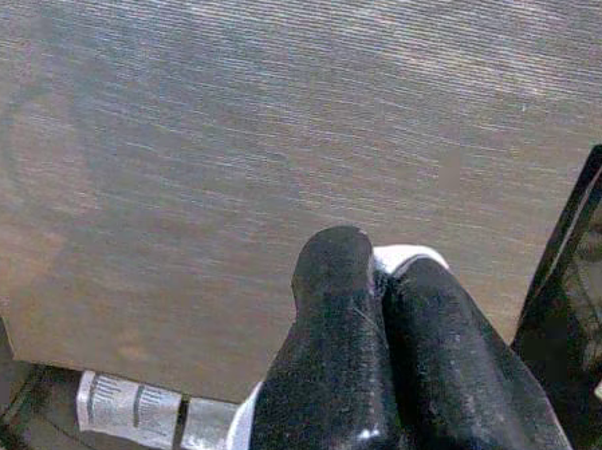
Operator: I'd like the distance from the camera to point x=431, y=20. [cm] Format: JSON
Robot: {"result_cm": 20.2}
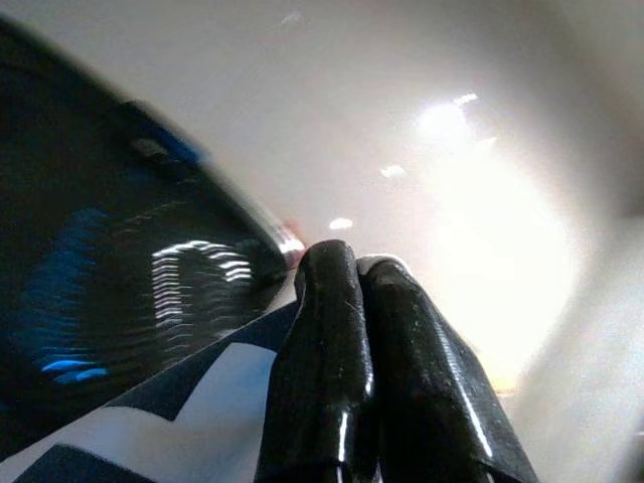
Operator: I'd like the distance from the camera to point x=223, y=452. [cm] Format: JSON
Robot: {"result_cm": 7.9}
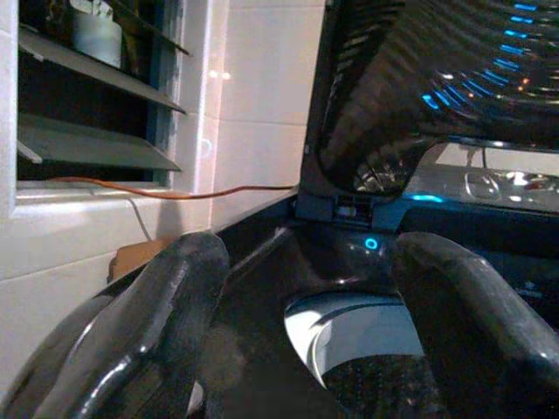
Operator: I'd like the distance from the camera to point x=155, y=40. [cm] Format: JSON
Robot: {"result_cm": 96.2}
